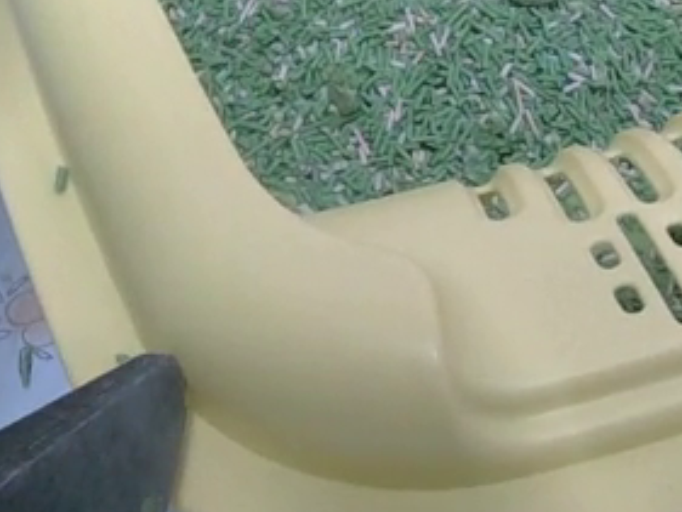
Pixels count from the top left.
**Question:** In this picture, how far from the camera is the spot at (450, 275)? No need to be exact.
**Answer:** Roughly 15 centimeters

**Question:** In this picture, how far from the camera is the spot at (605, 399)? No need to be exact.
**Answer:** Roughly 13 centimeters

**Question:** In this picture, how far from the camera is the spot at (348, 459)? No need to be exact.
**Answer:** Roughly 13 centimeters

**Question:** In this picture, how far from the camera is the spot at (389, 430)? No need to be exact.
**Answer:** Roughly 13 centimeters

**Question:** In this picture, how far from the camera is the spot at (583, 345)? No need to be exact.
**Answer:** Roughly 13 centimeters

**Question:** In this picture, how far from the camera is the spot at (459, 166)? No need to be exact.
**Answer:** Roughly 28 centimeters

